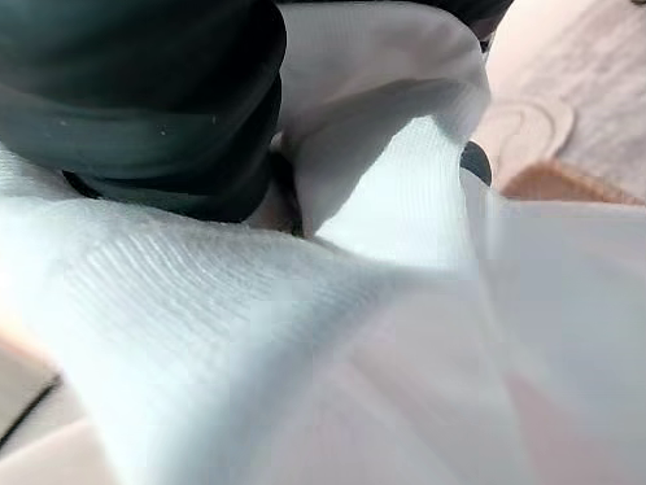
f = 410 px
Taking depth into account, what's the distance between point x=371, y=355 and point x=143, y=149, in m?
~0.049 metres

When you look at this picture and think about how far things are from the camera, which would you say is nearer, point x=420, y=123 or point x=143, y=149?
Point x=143, y=149

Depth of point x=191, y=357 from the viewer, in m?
~0.052 metres

